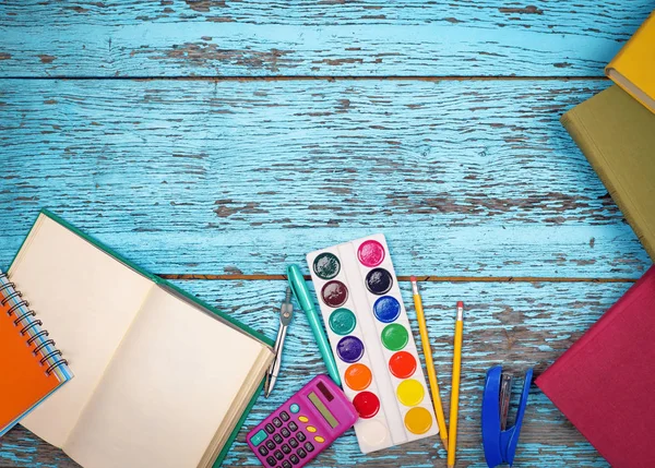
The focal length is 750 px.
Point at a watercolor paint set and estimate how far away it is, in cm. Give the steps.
Location: (372, 343)
Edges: (344, 244), (401, 443)
Apparent size = √((401 − 344)² + (443 − 244)²) = 207 px
Physical size ≈ 19.1 cm
Depth = focal length × physical size ÷ apparent size = 750 × 19.1 ÷ 207 = 69.2 cm
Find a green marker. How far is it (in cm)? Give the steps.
Location: (312, 319)
Edges: (290, 265), (340, 385)
Apparent size = √((340 − 290)² + (385 − 265)²) = 130 px
Physical size ≈ 12.0 cm
Depth = focal length × physical size ÷ apparent size = 750 × 12.0 ÷ 130 = 69.2 cm
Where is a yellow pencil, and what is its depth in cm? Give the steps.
Location: (430, 363)
Edges: (413, 276), (445, 448)
Apparent size = √((445 − 413)² + (448 − 276)²) = 175 px
Physical size ≈ 16.2 cm
Depth = focal length × physical size ÷ apparent size = 750 × 16.2 ÷ 175 = 69.4 cm
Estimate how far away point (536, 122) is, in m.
0.704
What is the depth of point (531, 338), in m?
0.700
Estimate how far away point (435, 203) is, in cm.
70.4
